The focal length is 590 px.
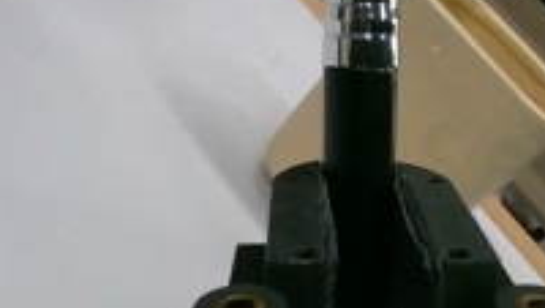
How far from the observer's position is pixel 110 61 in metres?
0.267

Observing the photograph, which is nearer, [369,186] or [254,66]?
[369,186]

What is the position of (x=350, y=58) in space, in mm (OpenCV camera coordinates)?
(12, -15, 92)

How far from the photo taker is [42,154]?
0.208 meters

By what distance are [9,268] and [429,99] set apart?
0.148 m

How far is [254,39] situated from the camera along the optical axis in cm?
36.9

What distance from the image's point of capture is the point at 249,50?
35.4cm

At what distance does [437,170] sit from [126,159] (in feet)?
0.385

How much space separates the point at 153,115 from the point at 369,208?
18.0cm

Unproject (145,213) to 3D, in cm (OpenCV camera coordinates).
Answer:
(-4.5, 2.2, 21.6)

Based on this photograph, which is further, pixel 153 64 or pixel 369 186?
pixel 153 64

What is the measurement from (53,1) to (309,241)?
0.235 meters

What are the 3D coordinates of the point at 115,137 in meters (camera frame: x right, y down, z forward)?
(-0.060, -0.006, 0.234)

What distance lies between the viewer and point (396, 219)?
0.091 meters

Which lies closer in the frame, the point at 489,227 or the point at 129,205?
the point at 129,205

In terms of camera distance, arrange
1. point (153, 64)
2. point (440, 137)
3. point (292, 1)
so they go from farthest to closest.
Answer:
1. point (292, 1)
2. point (153, 64)
3. point (440, 137)

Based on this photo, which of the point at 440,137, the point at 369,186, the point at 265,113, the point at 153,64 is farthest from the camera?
the point at 265,113

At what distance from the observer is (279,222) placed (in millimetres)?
83

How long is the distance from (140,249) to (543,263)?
35.6cm

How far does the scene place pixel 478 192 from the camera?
21.8 cm

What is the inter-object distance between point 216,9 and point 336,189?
11.43 inches

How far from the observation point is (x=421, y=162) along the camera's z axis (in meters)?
0.218

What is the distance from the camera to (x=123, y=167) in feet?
0.741
